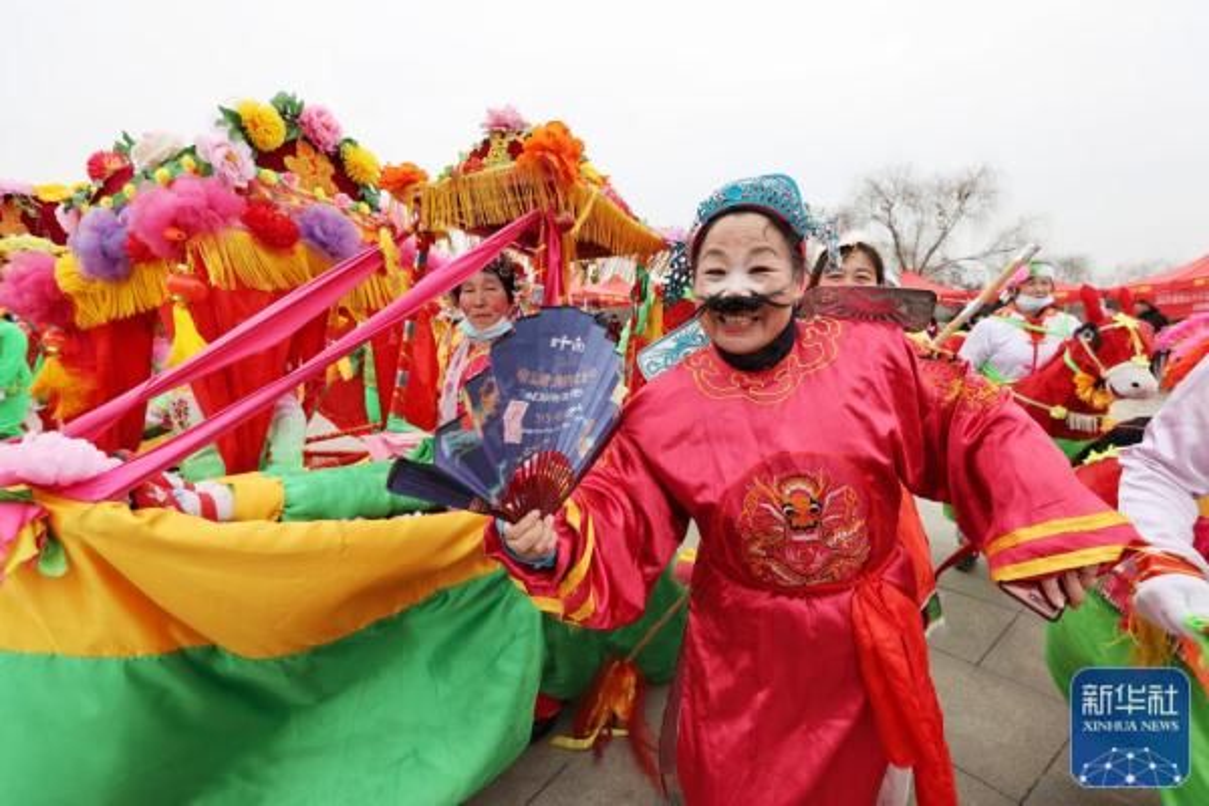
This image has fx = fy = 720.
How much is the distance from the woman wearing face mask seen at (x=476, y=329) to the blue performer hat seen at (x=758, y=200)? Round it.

Approx. 1.6 m

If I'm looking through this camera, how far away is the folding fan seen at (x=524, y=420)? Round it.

Approx. 1.0 m

